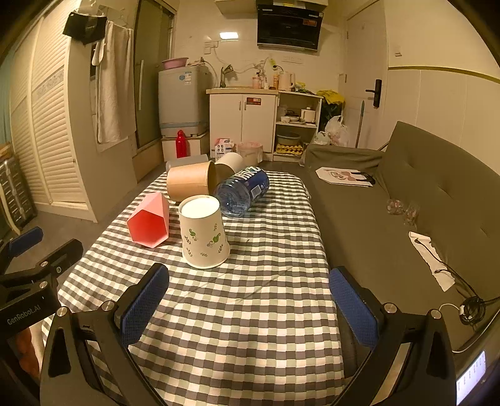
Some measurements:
Taking the white cup at (205, 247) as the starting point, is the brown paper tub at (186, 181) up or down in the frame?
=> up
To reach the pink box at (148, 221), does the bottle at (237, 193) need to go left or right, judging by the image?
=> left
To get the brown paper tub at (186, 181) over to the white cup at (205, 247), would it have to move closer to the camera or farther from the camera?
=> closer
The spot occupied by the bottle at (237, 193) is where the white cup at (205, 247) needs to end up; what move in the camera's left/right, up/down and forward/back directions gets it there? A rough figure will do.
=> 3 centimeters to the right; 8 centimeters up; 10 centimeters forward
